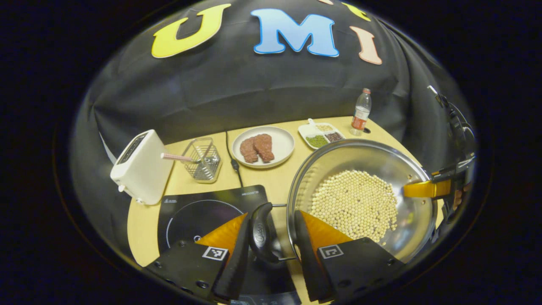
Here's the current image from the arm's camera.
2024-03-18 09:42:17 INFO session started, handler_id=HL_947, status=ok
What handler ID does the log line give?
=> The handler ID is HL_947.
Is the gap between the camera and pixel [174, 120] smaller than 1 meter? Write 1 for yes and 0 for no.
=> 1
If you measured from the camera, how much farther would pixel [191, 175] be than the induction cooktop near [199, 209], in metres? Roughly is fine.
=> 0.09 meters
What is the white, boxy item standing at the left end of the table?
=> It looks like a toaster.
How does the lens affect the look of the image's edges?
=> Strong fisheye curvature with black corners
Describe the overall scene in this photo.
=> A wide fisheye view looks down on a light wooden table set up like a small kitchen, with dark gripper fingers in the foreground. Various cooking items and foods are laid out across the table. Behind it hangs a dark cloth backdrop with large colourful letters.
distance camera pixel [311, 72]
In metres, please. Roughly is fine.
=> 0.44 meters
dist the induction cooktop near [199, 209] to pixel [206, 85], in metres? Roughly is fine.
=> 0.46 meters
